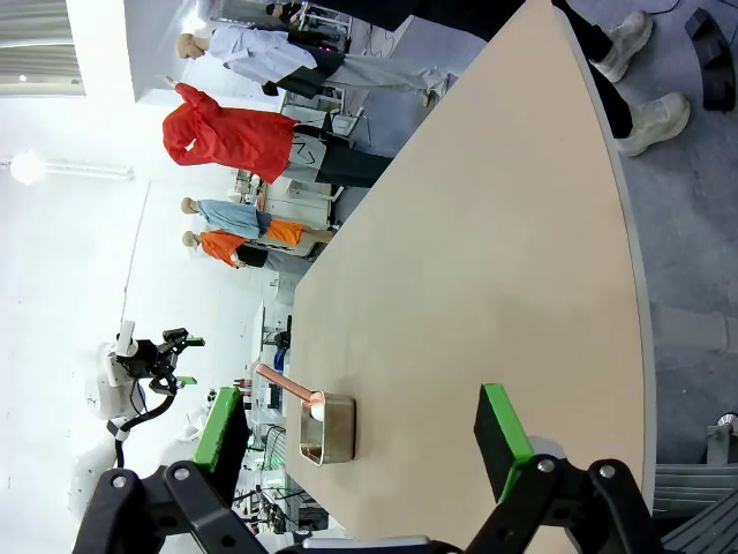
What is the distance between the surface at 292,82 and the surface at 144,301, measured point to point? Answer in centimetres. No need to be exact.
Roughly 353 centimetres
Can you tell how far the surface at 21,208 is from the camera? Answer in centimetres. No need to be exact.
Roughly 392 centimetres
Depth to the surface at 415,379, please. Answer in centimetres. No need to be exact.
Roughly 49 centimetres
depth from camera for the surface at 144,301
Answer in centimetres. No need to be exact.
Roughly 452 centimetres
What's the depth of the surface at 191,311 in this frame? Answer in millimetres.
Roughly 4765 millimetres
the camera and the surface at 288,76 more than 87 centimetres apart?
Yes
